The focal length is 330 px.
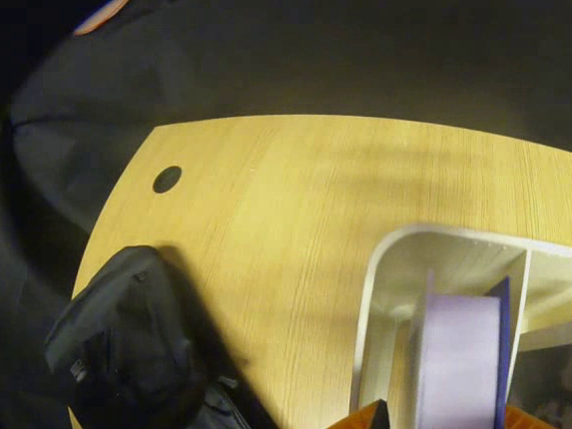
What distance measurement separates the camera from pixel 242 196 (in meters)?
0.418

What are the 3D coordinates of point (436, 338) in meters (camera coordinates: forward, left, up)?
(0.095, -0.051, -0.050)

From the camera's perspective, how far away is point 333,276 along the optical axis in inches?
12.59

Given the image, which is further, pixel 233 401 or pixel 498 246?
pixel 233 401

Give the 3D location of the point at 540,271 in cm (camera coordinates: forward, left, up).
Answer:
(13.6, -14.3, -3.3)

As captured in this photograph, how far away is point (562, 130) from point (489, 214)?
0.555ft

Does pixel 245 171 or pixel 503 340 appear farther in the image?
pixel 245 171

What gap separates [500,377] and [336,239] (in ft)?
0.869

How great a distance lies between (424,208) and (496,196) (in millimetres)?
92

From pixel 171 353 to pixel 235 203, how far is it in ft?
0.705

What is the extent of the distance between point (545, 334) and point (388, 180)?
0.885 feet

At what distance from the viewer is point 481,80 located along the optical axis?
272mm

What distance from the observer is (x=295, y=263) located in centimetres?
34.1

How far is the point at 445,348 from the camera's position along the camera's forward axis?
0.302ft

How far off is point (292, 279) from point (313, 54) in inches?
11.13

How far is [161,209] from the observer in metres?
0.464

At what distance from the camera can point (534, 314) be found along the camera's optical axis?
20.9cm

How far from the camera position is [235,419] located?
0.261 m

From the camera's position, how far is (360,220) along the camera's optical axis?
34.6 cm

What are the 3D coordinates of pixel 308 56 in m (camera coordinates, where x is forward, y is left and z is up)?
(0.332, -0.003, 0.206)

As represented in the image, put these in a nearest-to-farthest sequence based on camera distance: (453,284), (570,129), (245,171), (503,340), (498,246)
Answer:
(503,340)
(498,246)
(453,284)
(570,129)
(245,171)

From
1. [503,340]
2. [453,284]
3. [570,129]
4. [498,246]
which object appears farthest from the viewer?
[570,129]

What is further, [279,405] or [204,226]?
[204,226]
